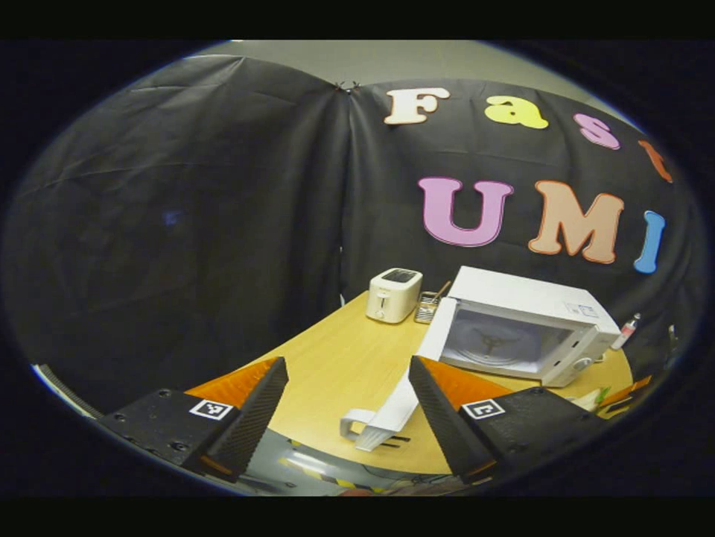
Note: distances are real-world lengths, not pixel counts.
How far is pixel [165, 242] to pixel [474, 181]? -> I'd say 0.922 m.
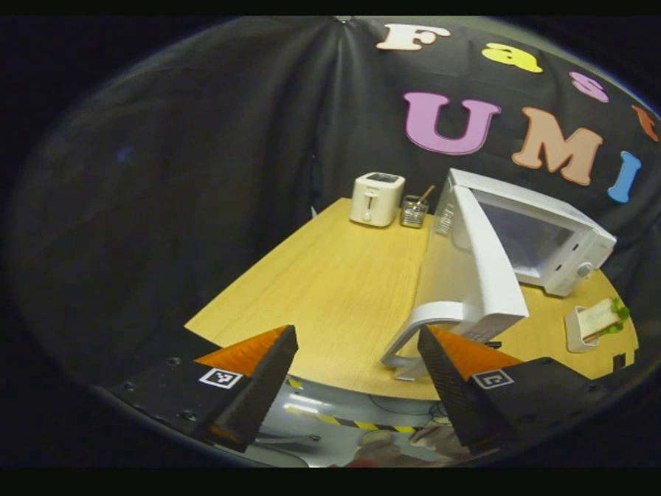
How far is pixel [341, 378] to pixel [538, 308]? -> I'd say 0.514 m.
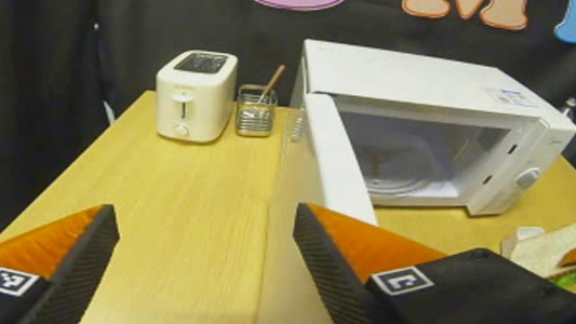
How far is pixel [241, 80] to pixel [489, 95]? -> I'd say 0.530 m.
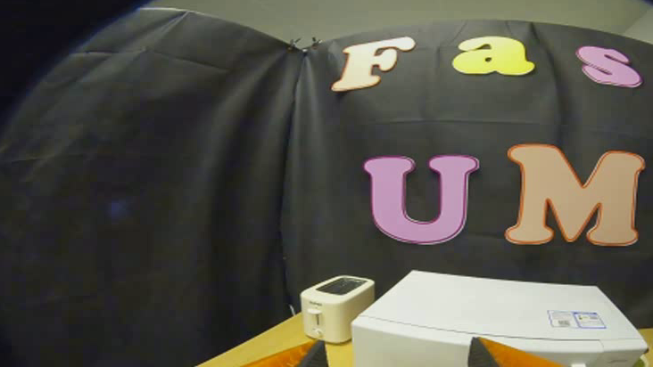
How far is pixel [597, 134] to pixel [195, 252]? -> I'd say 1.103 m.
